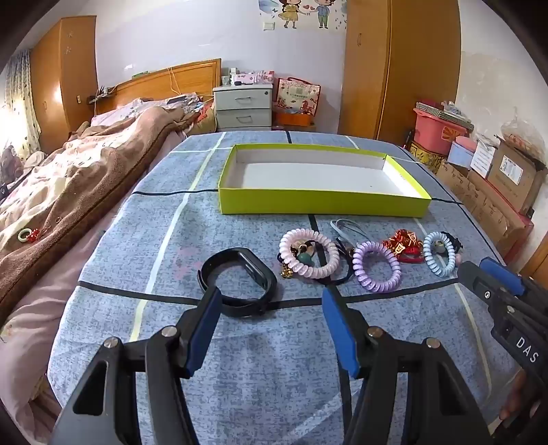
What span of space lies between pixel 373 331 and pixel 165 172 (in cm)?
36.5

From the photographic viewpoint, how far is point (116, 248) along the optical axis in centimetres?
19.0

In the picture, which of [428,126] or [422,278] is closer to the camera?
[422,278]

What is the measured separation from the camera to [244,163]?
33.5 cm

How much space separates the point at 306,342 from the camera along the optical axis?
0.430 feet

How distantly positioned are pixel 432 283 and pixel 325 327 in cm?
12.9

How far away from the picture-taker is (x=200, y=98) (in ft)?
4.506

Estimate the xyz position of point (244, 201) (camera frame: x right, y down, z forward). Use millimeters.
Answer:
(-29, -36, 222)

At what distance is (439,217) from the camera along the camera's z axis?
9.65 inches

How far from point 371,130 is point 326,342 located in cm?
127.5

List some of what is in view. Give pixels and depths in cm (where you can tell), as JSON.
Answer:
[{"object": "shallow lime-green cardboard tray", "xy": [322, 201], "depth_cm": 22.4}, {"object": "matte black wristband", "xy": [240, 284], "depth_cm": 17.0}, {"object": "lilac coil", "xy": [376, 267], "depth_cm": 18.5}, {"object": "pink coiled band", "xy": [308, 253]}, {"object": "blue checked cloth", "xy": [260, 369], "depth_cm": 11.8}]

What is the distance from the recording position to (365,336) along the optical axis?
72 millimetres

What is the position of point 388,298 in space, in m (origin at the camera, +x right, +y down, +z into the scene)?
(0.102, 0.055, 0.157)

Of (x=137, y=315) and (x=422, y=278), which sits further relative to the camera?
(x=422, y=278)

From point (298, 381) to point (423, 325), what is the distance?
0.115 m

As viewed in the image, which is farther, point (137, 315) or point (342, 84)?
point (342, 84)

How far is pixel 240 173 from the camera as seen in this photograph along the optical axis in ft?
1.010

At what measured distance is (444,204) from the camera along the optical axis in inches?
10.71
